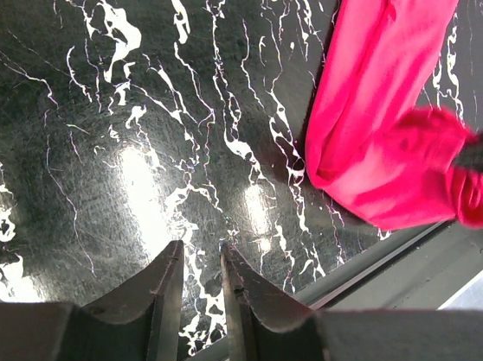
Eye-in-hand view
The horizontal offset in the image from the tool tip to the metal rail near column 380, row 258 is 9.3 inches right.
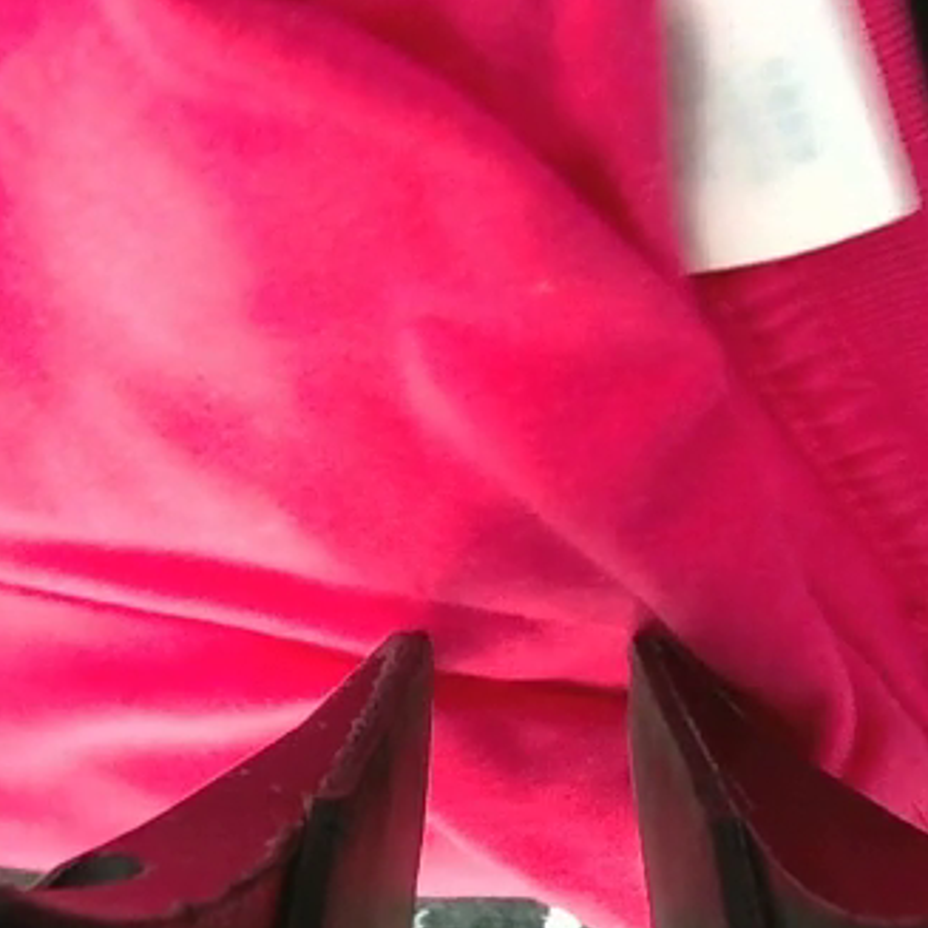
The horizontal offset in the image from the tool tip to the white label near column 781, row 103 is 1.0 inches right.
